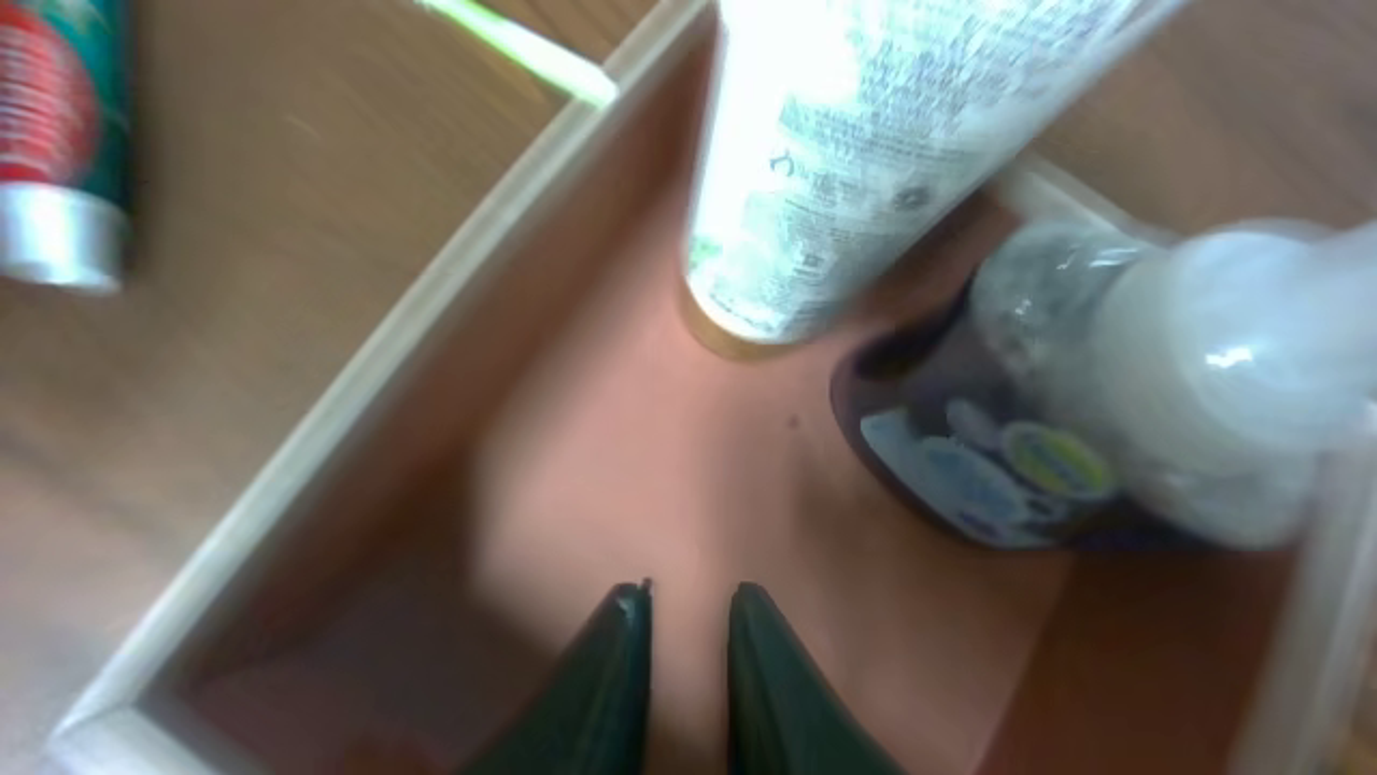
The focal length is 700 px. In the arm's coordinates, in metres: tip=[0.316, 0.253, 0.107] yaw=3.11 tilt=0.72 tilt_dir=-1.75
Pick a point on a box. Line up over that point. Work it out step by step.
Box: at (538, 455)
Going straight down, the gripper lands at: (631, 609)
Offset right in the picture ≈ -0.030 m
Offset up in the picture ≈ 0.045 m
Picture right, in the arm's axes = (cos(yaw), sin(yaw)) = (cos(3.11), sin(3.11)) = (-1.000, 0.032)
Picture up, in the arm's axes = (-sin(yaw), cos(yaw)) = (-0.032, -1.000)
Move = offset right · picture right + offset up · picture up = -0.030 · (-1.000, 0.032) + 0.045 · (-0.032, -1.000) = (0.029, -0.046) m
New position = tip + move = (0.316, 0.253) + (0.029, -0.046) = (0.345, 0.207) m
Length of the move = √(0.029² + (-0.046)²) = 0.054 m
Already lined up (within 0.02 m)? 0.054 ≥ 0.02, so no
